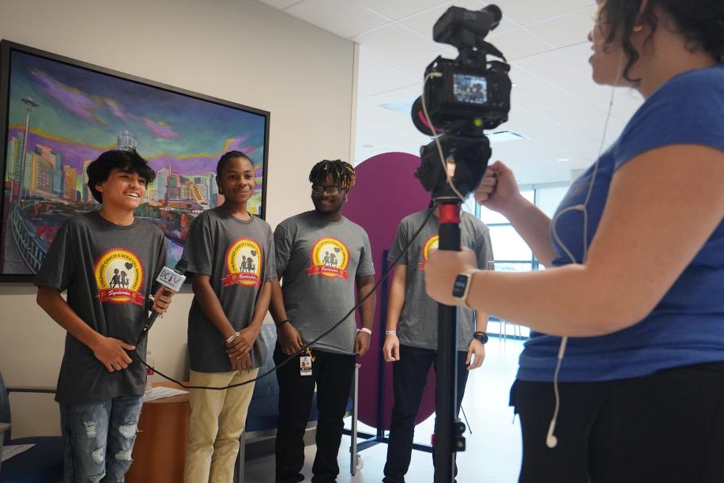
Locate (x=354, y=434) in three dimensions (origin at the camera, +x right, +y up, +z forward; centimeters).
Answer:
(-4, -104, 294)

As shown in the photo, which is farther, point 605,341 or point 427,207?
point 427,207

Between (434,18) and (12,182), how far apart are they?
2669mm

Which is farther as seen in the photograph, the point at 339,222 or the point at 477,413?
the point at 477,413

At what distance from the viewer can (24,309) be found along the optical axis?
249 cm

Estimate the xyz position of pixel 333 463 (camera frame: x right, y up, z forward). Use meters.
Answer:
(-0.14, -1.05, 2.57)

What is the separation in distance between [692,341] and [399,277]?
2181mm

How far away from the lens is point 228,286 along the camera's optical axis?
2.33 m

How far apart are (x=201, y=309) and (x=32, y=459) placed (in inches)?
30.5

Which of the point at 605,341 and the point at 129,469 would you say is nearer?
the point at 605,341

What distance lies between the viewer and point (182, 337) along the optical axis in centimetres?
305

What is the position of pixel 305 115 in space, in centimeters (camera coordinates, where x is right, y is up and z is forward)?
(-39, 88, 379)

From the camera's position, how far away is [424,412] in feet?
11.2

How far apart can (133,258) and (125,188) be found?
27 centimetres

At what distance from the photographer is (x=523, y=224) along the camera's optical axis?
3.13ft

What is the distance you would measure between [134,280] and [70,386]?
0.42 m

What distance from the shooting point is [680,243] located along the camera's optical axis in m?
0.57

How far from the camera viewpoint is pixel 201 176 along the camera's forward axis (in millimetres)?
3134

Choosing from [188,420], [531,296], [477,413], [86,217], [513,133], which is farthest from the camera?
[513,133]

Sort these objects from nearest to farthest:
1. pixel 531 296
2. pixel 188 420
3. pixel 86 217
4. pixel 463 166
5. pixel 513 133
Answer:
pixel 531 296 → pixel 463 166 → pixel 86 217 → pixel 188 420 → pixel 513 133

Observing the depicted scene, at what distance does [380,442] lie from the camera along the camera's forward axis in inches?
134

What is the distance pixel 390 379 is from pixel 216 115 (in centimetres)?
194

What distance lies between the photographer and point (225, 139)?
3.27 meters
